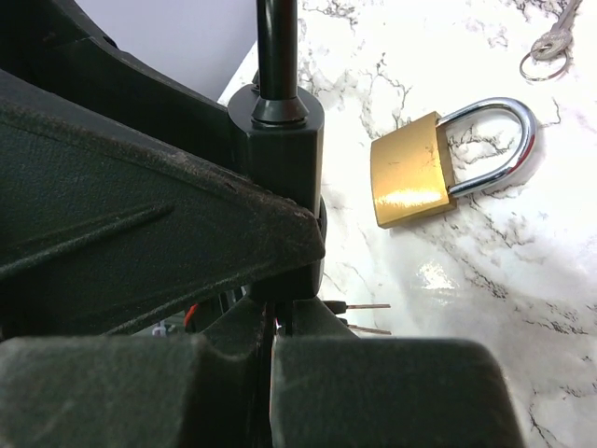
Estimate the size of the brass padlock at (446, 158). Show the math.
Physical span ≈ 9.7 cm
Edges: (372, 181), (535, 133)
Apparent span = √((535 − 372)² + (181 − 133)²) = 170 px
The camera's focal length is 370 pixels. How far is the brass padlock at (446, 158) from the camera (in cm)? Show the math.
Distance = focal length × physical span / apparent span = 370 × 9.7 / 170 = 21.1 cm
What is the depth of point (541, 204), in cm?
18.6
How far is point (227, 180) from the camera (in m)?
0.077
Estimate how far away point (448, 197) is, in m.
0.211
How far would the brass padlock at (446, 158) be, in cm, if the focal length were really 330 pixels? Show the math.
Distance = focal length × physical span / apparent span = 330 × 9.7 / 170 = 18.8 cm
